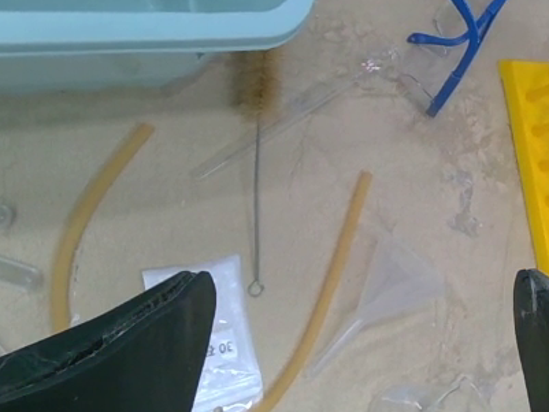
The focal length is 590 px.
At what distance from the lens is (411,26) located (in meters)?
0.468

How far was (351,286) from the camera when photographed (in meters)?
0.411

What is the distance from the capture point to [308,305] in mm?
396

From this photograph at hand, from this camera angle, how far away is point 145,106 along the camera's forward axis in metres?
0.372

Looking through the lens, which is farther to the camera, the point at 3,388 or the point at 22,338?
the point at 22,338

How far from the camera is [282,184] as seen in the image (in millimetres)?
401

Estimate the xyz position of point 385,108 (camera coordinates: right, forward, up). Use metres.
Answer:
(0.086, 0.444, 0.075)

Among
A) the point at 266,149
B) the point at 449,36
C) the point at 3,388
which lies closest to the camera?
the point at 3,388

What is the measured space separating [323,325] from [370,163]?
12.2 centimetres

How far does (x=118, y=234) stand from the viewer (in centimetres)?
35.6

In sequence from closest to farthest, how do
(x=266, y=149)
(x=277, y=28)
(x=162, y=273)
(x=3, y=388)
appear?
(x=3, y=388)
(x=277, y=28)
(x=162, y=273)
(x=266, y=149)

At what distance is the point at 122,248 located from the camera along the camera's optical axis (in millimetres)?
356

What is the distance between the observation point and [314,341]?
0.394 m

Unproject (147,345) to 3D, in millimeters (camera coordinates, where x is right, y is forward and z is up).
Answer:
(-22, 114, -25)

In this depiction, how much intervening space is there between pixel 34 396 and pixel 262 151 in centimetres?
32.3

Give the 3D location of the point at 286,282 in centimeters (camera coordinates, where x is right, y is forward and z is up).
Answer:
(1.0, 39.3, -5.0)

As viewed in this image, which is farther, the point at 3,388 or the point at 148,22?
the point at 148,22

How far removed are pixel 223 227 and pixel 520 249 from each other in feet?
0.869

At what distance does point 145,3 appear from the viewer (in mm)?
375

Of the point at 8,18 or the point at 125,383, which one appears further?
the point at 8,18

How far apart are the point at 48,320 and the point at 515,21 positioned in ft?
1.495

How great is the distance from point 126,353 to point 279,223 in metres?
0.292

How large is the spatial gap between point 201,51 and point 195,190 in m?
0.145
